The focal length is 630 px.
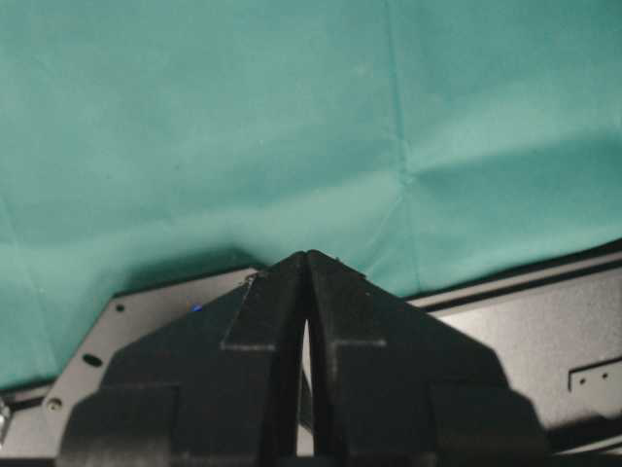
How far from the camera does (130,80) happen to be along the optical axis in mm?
343

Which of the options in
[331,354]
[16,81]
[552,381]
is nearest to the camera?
[331,354]

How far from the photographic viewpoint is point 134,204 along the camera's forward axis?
365mm

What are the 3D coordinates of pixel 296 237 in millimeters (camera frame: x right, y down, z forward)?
(-6, -3, 386)

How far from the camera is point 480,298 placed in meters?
0.419

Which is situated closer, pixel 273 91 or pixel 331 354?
pixel 331 354

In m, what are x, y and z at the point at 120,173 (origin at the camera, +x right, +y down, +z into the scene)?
(-0.106, -0.039, 0.358)

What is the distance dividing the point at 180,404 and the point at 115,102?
1.036 ft

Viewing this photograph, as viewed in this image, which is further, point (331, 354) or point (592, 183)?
point (592, 183)

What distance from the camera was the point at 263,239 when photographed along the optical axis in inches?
15.10

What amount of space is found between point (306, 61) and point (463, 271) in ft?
0.551

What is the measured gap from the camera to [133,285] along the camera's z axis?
378mm

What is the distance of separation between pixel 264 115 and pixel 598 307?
271mm

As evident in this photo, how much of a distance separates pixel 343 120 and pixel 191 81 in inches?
3.51

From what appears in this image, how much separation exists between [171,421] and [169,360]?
1.1cm

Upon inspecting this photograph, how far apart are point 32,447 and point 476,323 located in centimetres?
29.5

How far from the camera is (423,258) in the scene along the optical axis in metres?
0.404

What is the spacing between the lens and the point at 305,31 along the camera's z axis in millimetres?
350

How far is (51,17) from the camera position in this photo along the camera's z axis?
327 millimetres

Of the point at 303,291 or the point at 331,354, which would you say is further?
the point at 303,291

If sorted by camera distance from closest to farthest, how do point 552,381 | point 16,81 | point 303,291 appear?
1. point 303,291
2. point 16,81
3. point 552,381

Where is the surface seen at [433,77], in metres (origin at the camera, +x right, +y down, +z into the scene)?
(0.075, -0.097, 0.372)

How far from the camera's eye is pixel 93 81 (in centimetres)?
34.0
